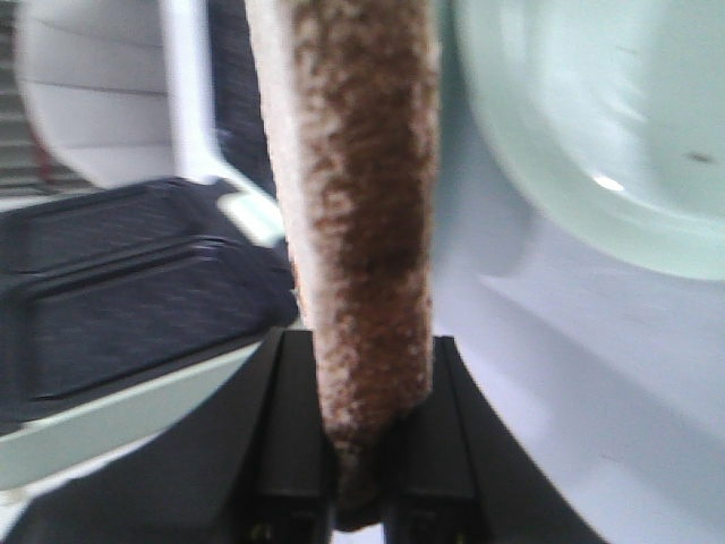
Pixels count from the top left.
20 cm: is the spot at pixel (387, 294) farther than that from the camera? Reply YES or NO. NO
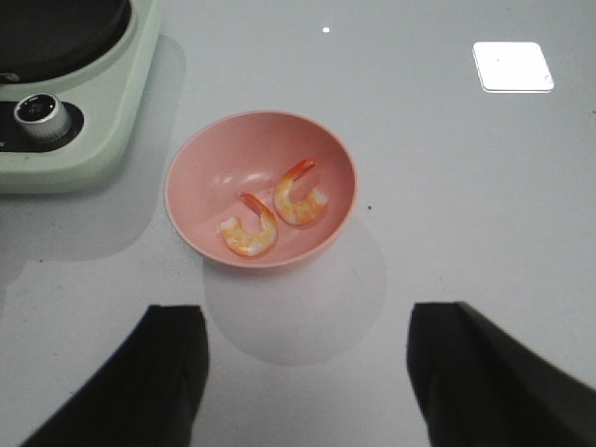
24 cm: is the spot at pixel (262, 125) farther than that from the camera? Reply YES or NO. YES
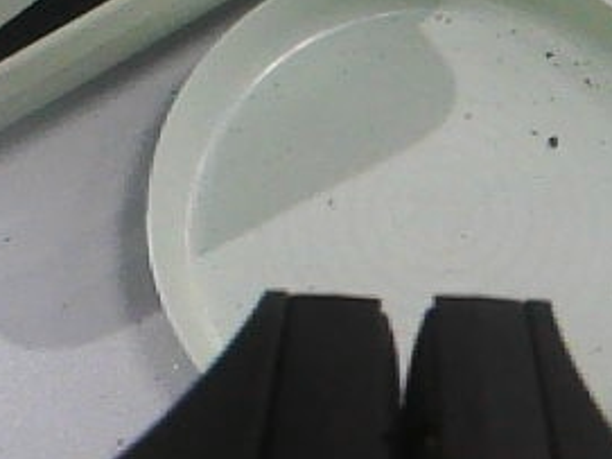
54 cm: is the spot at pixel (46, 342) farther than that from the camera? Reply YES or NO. NO
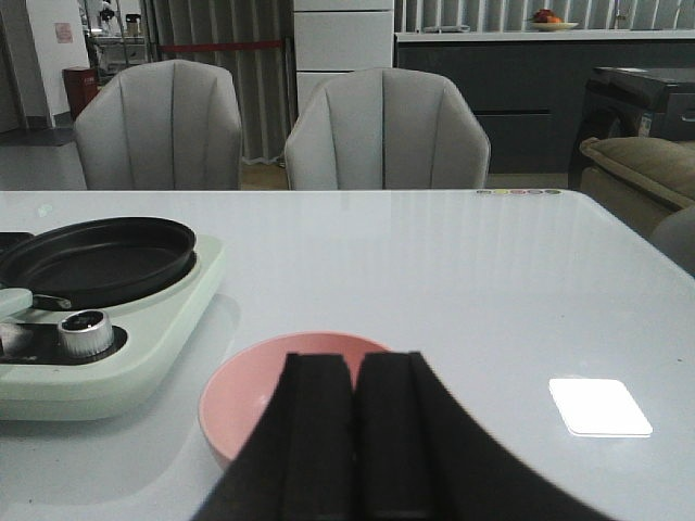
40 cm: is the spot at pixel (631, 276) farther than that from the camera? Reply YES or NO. YES
